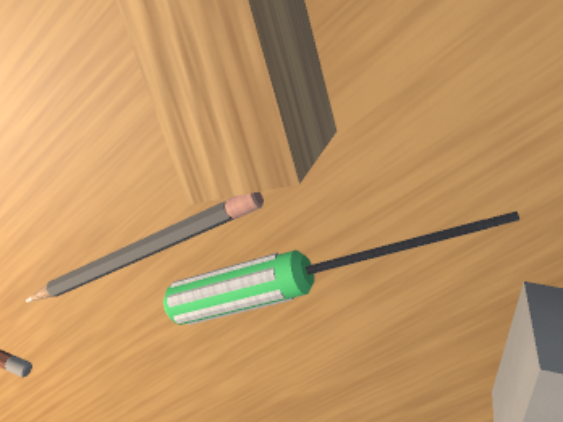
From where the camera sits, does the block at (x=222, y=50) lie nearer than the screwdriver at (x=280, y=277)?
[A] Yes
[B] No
A
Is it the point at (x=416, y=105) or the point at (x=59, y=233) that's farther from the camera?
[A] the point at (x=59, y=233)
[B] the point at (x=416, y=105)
A
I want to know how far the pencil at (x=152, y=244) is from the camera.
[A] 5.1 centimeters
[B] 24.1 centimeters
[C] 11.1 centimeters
B
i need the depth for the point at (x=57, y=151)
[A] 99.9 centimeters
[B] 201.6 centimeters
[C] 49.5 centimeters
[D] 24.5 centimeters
D
